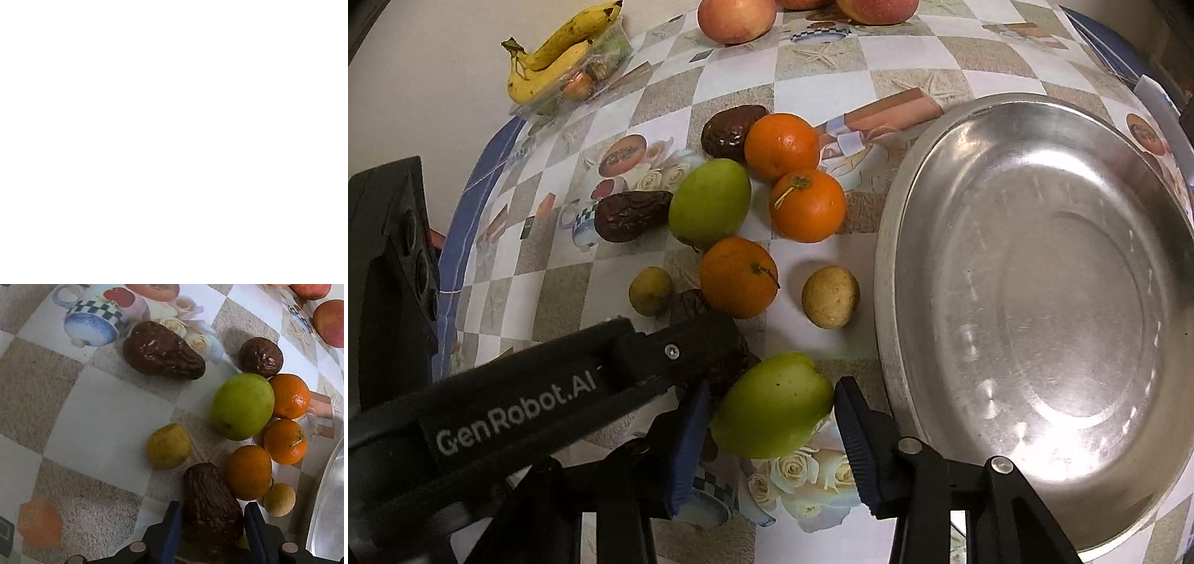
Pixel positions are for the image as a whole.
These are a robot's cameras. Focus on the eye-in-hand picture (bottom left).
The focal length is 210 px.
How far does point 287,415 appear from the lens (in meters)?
0.149

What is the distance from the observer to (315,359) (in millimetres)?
206

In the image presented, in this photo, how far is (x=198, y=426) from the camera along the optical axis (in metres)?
0.144

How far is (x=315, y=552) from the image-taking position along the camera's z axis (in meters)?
0.160

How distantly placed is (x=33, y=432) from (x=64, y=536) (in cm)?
6.3

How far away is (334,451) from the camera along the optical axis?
147 mm

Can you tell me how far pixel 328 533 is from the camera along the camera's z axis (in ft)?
0.567

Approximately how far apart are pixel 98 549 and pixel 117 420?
7.9 centimetres

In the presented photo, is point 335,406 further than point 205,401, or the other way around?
point 335,406

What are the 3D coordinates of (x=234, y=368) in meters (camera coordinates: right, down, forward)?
(0.050, -0.047, 0.165)

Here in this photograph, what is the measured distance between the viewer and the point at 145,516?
0.120 metres

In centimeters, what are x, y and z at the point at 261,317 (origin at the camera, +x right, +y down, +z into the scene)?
(8.5, -11.3, 18.4)

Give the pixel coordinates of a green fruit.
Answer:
(241, 406)

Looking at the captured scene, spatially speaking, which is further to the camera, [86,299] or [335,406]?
[335,406]

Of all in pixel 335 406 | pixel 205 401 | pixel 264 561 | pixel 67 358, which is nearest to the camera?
pixel 264 561

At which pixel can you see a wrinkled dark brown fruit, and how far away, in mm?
[211,512], 106 mm

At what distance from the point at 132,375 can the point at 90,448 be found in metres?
0.053

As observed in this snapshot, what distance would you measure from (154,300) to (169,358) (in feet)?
0.234

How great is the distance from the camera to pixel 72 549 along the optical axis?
0.100 metres
